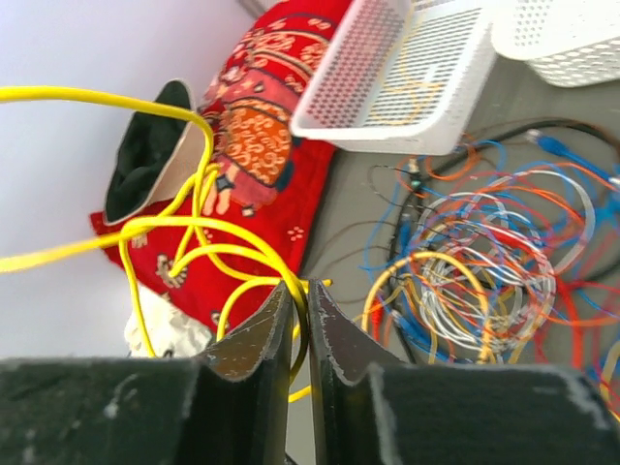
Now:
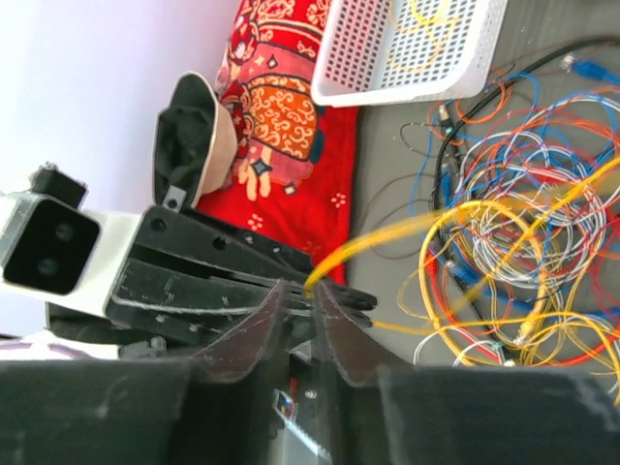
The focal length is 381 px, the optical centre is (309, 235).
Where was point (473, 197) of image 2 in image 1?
[429, 248]
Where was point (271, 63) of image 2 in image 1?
[258, 88]
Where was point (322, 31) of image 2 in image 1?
[313, 71]
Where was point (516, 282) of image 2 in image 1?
[460, 340]
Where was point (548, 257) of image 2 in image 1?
[495, 317]
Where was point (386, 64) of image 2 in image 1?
[367, 116]
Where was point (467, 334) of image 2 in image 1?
hidden
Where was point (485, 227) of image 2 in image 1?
[437, 279]
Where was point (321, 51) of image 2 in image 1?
[308, 88]
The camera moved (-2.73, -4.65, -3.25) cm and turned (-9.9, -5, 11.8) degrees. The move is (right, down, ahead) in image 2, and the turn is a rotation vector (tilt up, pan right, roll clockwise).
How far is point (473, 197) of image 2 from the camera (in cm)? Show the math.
Match in image 1: (429, 248)
Lens distortion: small
With the camera's turn undone = (429, 248) rotated by (9.9, 5, -11.8) degrees = (462, 152)
Shift in y = 152 - 197 = -45 px
Pixels from centre = 152 - 235 = -83 px
Depth = (focal length · move down - pixels from centre · move ahead) / shift = (381 · (-4.65) - (-83) · (-3.25)) / (-45) = (-1771.65 - 269.75) / (-45) = -2041.4 / (-45) = 45.4 cm
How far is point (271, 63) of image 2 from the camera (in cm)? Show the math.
Match in image 1: (258, 88)
Lens distortion: small
With the camera's turn undone = (258, 88) rotated by (9.9, 5, -11.8) degrees = (250, 21)
Shift in y = 21 - 63 = -42 px
Pixels from centre = 21 - 235 = -214 px
Depth = (focal length · move down - pixels from centre · move ahead) / shift = (381 · (-4.65) - (-214) · (-3.25)) / (-42) = (-1771.65 - 695.5) / (-42) = -2467.15 / (-42) = 58.7 cm
